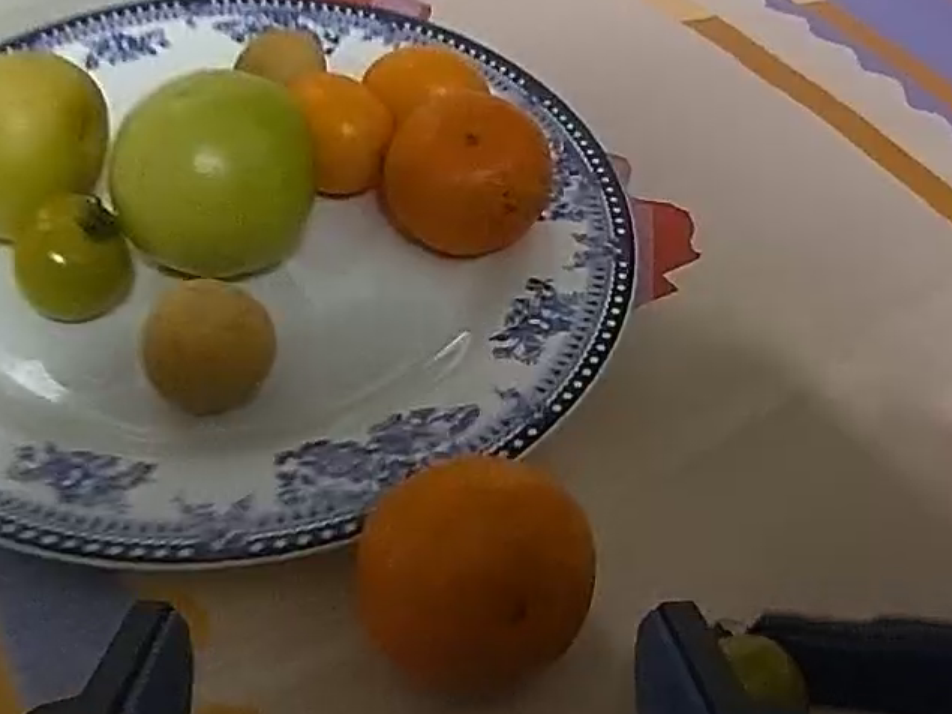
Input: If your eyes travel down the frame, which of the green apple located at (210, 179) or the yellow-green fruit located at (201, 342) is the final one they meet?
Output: the yellow-green fruit
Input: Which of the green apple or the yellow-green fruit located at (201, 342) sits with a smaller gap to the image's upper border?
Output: the green apple
